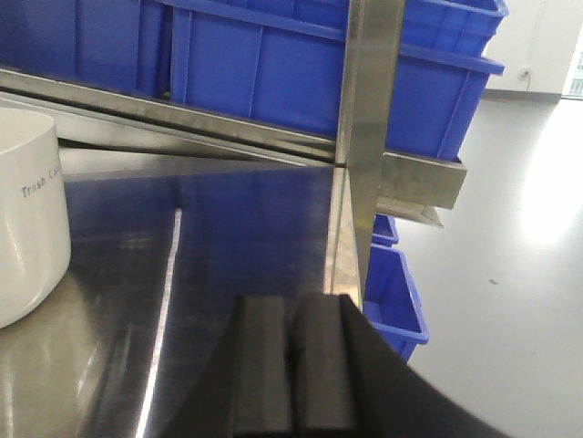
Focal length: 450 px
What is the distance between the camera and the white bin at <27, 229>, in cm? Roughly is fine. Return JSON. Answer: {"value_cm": 29}
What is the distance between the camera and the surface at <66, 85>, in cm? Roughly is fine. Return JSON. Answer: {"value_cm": 64}
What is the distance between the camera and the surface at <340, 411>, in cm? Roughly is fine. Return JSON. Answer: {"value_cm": 8}
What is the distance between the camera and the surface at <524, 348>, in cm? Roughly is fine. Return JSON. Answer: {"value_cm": 145}
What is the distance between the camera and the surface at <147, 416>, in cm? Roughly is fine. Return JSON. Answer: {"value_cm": 24}
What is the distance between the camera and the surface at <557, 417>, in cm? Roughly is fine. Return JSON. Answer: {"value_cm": 120}
